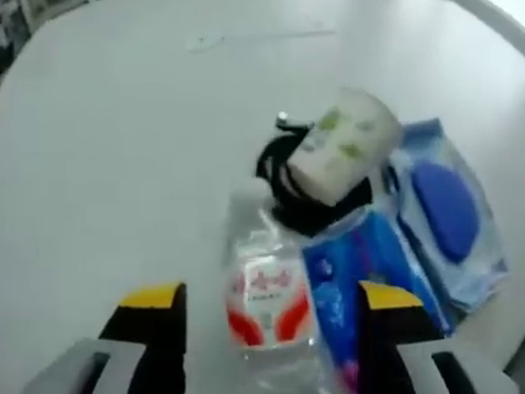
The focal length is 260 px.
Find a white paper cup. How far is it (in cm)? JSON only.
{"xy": [360, 131], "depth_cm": 18.1}
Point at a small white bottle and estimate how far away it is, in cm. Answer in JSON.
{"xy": [270, 305], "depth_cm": 12.6}
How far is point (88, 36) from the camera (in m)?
0.413
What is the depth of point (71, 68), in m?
0.337
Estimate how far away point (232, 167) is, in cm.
24.1
